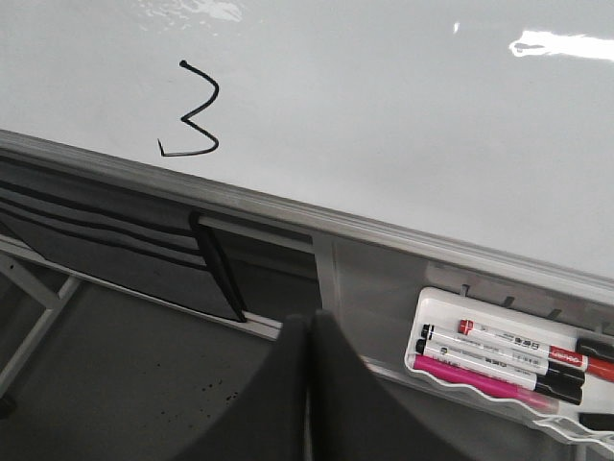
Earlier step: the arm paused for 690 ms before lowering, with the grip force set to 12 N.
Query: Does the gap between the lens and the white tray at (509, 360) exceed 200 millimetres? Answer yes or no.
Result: yes
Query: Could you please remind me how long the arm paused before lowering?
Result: 690 ms
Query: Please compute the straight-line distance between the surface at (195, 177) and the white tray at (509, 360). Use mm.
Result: approx 323 millimetres
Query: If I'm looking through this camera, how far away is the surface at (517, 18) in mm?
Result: Estimated at 273 millimetres.
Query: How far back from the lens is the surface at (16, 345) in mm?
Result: The surface at (16, 345) sits about 1191 millimetres away.
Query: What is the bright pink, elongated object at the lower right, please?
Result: It looks like a pink marker pen.
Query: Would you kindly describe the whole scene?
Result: A glossy white board with a metal-coloured edge fills the upper part of the view, and a dark zigzag line is drawn on it. Below the edge, a white tray at the lower right holds several markers, including red, black and pink ones. A dark, blurry shape that may be part of the gripper rises from the bottom centre, in front of a grey background.
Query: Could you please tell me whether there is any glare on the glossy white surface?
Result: Yes, near the top right.
